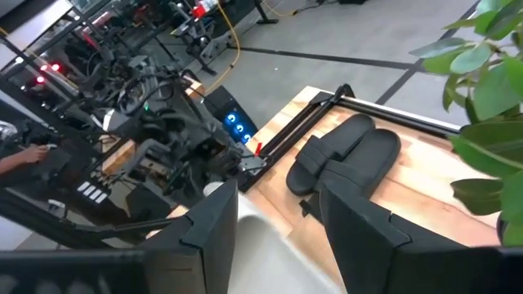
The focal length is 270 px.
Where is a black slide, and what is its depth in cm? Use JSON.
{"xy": [328, 148], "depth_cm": 62.9}
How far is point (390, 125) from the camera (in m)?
0.66
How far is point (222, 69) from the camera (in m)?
4.51
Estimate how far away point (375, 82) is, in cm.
222.9
